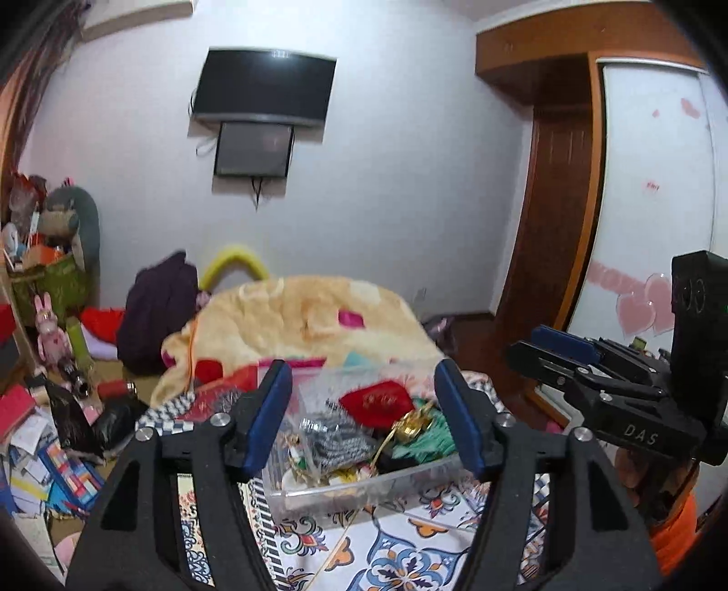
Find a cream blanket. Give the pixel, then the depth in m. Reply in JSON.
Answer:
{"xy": [314, 318], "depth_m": 0.811}

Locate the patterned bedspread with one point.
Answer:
(400, 555)

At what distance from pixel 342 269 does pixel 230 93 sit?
1253mm

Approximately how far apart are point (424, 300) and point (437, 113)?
1.378 metres

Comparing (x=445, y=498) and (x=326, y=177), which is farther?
(x=326, y=177)

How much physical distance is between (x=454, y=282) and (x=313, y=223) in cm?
122.0

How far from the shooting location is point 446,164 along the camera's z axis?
1736 mm

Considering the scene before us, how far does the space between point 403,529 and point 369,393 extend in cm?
15.7

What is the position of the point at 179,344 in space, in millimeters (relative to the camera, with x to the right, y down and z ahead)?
(-483, 132, 605)

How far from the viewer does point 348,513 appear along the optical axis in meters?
0.220

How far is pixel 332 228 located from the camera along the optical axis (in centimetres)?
162.0

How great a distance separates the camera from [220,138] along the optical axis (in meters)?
1.120

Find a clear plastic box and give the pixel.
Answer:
[319,493]

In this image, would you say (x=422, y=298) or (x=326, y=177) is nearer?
(x=326, y=177)

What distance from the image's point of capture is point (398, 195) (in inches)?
66.90

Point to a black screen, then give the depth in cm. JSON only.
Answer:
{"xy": [264, 89], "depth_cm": 109.5}

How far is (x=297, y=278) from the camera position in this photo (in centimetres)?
90.6

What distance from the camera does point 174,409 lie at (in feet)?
1.120

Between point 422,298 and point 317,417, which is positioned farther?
point 422,298

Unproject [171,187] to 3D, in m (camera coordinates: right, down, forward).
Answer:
(-1.038, -0.573, 1.160)

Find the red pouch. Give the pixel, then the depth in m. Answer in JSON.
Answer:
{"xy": [380, 405], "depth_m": 0.269}

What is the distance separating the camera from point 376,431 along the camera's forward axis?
0.259m
